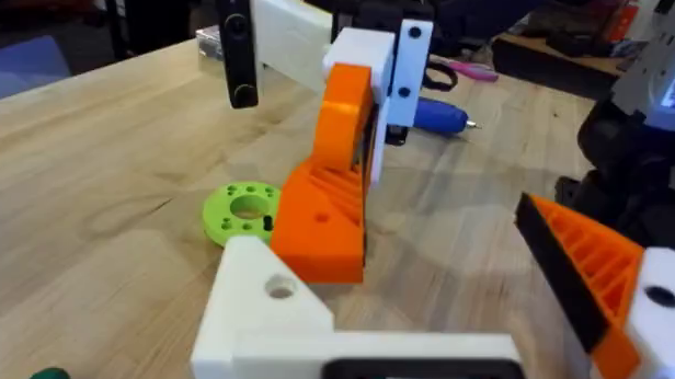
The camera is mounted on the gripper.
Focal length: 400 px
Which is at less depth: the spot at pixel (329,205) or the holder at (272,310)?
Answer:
The holder at (272,310)
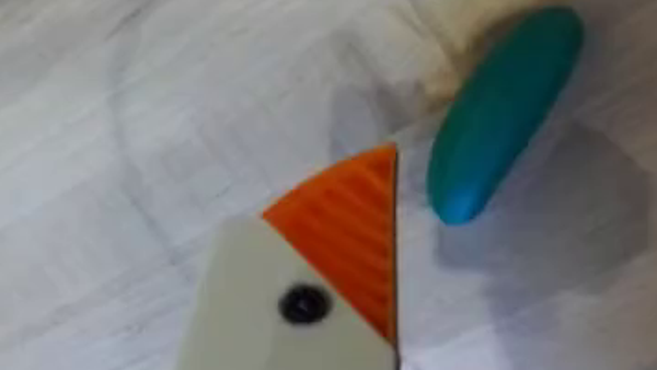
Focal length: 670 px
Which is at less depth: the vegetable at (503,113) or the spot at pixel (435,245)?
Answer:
The vegetable at (503,113)
